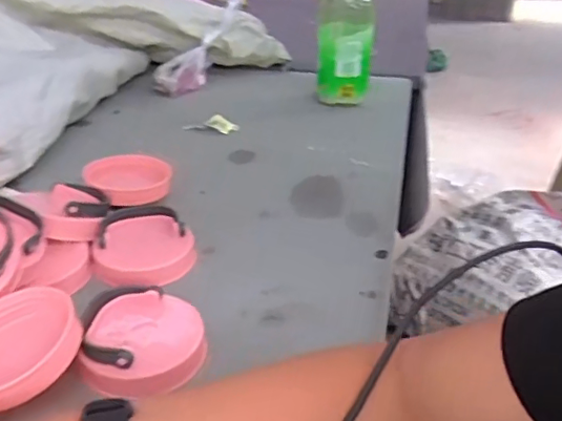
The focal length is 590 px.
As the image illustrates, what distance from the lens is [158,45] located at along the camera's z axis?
38.70 inches

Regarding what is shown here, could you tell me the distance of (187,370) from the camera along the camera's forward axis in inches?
16.85

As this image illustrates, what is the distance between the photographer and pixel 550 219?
1.37 meters

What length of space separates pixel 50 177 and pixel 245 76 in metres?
0.44

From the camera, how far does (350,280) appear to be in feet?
1.77

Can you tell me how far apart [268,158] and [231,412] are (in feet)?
1.51

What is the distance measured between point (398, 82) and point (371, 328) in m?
0.61

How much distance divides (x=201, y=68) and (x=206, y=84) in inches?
1.26

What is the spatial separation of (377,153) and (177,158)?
0.26 meters

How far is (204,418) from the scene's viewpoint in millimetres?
333

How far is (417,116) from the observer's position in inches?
41.63

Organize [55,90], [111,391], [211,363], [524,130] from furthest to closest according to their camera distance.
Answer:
[524,130]
[55,90]
[211,363]
[111,391]

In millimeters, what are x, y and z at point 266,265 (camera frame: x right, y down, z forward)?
(-14, 52, 561)

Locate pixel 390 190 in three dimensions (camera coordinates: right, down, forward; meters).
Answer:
(0.122, -0.022, 0.670)

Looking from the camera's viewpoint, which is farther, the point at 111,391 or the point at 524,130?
the point at 524,130

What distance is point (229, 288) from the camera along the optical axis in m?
0.53

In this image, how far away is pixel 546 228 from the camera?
134.9 cm

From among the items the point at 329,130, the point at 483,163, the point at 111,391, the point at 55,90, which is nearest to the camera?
the point at 111,391

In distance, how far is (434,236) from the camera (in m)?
1.45

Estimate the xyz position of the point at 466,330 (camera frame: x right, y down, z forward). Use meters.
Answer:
(0.103, 0.067, 0.338)

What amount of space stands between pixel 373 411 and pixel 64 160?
22.47 inches

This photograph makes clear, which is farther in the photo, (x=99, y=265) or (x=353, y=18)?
(x=353, y=18)
